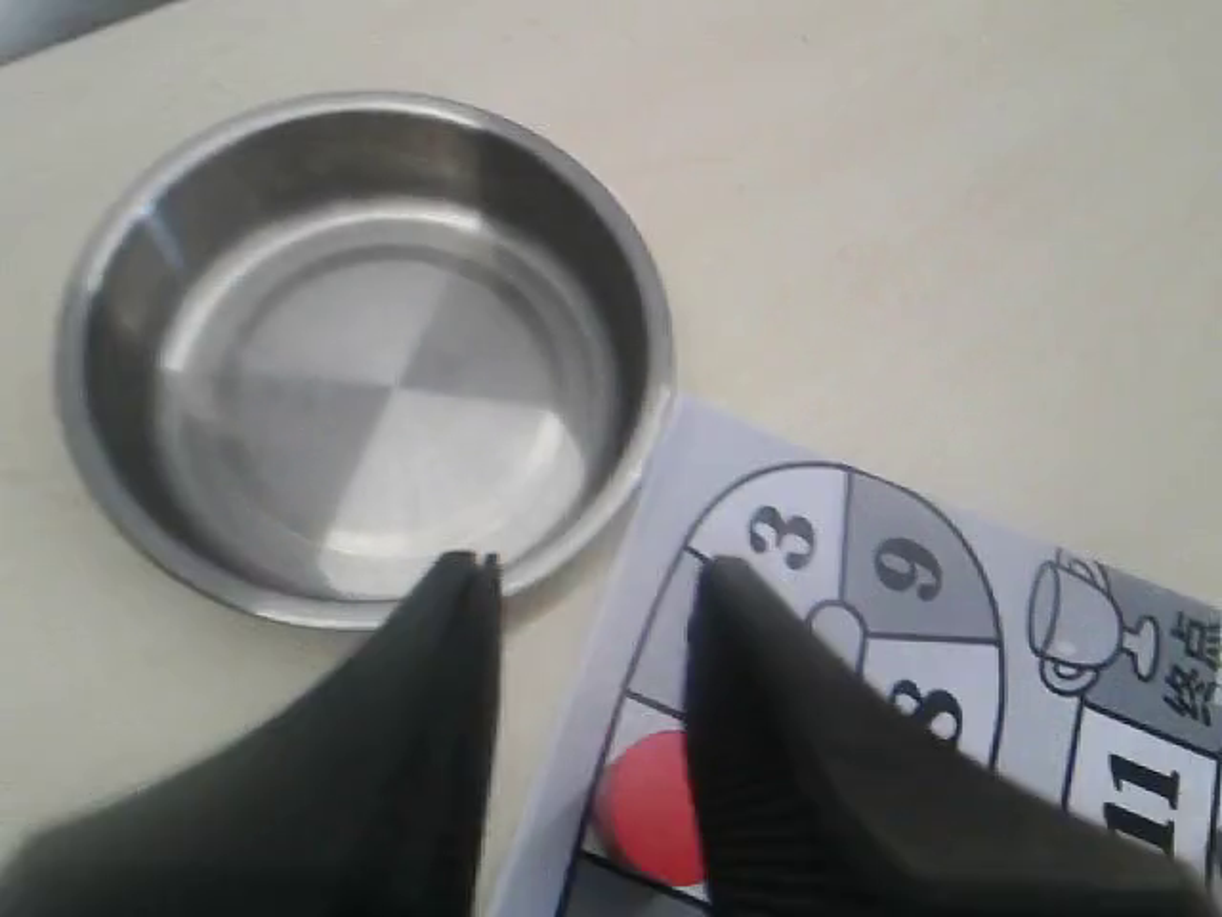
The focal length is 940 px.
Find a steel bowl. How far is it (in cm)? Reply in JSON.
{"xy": [367, 344], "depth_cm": 32.8}
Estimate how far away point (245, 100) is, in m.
0.370
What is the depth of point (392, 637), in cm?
9.1
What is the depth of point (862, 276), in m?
0.358
